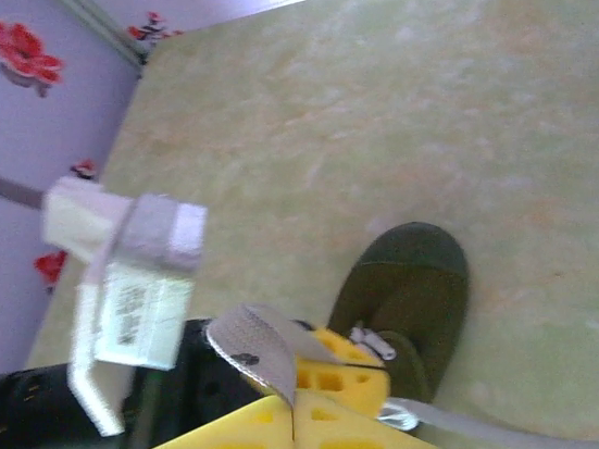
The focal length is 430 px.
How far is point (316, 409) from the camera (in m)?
0.082
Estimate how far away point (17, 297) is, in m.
0.671
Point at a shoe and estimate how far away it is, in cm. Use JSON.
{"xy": [403, 295], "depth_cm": 31.5}
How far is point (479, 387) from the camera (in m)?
0.307
